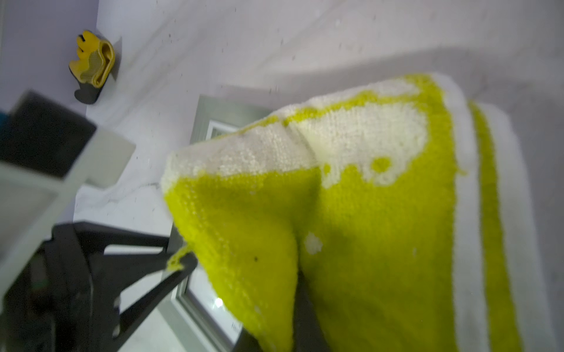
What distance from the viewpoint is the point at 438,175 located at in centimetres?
6.7

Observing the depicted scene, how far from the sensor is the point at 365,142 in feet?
0.254

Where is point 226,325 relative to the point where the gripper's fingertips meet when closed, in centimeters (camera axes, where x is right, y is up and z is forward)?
(-4.5, -7.0, 7.3)

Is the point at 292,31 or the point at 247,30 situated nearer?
the point at 292,31

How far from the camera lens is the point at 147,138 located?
266 mm

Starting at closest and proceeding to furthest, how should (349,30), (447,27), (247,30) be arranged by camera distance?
(447,27)
(349,30)
(247,30)

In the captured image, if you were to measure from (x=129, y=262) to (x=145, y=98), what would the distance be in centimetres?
22.0

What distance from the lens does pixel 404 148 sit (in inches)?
2.81

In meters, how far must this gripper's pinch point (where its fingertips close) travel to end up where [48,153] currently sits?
0.132

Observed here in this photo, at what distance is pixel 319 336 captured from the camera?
5.9 cm

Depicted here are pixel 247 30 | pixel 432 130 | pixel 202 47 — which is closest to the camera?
pixel 432 130

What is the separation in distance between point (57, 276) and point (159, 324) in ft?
0.534

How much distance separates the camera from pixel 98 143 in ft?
0.374

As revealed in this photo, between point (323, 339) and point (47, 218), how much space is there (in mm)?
142

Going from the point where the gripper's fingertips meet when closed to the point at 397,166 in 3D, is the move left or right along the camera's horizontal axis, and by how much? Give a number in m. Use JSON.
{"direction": "right", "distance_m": 0.042}

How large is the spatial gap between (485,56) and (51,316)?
0.238 metres

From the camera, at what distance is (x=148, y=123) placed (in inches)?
10.44

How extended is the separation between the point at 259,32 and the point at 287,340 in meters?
0.184

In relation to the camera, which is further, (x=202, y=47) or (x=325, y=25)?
(x=202, y=47)

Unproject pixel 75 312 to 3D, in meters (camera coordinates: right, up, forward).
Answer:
(-0.117, -0.075, 0.114)

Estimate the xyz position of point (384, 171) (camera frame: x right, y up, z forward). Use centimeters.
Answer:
(4.0, 0.1, 7.3)

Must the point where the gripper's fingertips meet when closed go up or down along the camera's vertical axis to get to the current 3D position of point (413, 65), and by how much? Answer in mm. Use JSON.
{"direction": "up", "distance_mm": 100}

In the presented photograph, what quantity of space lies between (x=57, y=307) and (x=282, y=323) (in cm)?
12.8

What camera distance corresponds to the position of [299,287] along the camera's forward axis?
80 millimetres

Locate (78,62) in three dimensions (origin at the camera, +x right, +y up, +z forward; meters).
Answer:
(-0.403, 0.209, 0.396)

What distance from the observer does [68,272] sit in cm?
11.5

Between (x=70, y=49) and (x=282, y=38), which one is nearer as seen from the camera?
(x=282, y=38)
